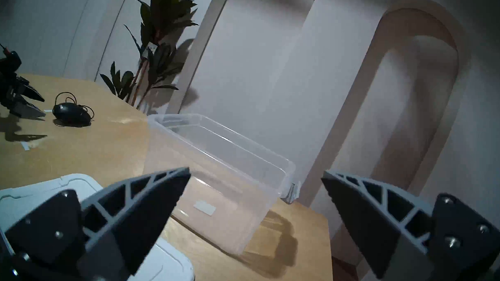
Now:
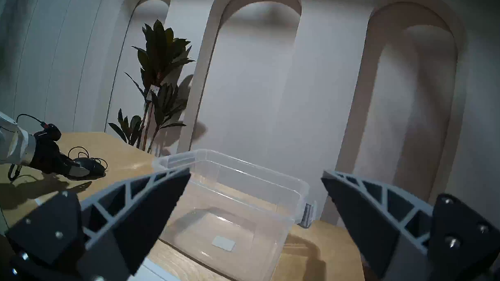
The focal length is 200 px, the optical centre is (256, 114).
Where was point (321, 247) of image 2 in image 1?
[295, 225]
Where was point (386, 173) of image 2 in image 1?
[363, 169]
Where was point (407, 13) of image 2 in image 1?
[419, 22]
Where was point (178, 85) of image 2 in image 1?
[177, 47]
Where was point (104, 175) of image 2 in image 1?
[89, 124]
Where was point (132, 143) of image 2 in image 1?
[121, 97]
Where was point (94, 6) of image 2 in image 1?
out of view
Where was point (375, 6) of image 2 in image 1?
[388, 7]
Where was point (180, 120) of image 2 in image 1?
[173, 83]
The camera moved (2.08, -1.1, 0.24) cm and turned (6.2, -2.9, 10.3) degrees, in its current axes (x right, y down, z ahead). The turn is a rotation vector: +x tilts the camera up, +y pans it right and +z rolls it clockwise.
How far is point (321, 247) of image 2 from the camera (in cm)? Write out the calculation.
Same point in image 1: (295, 225)
Lens distortion: too large to triangulate
Depth by eye ≈ 46.7 cm
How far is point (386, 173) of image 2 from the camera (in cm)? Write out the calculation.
Same point in image 1: (363, 169)
Lens distortion: too large to triangulate
Depth by eye ≈ 142.2 cm
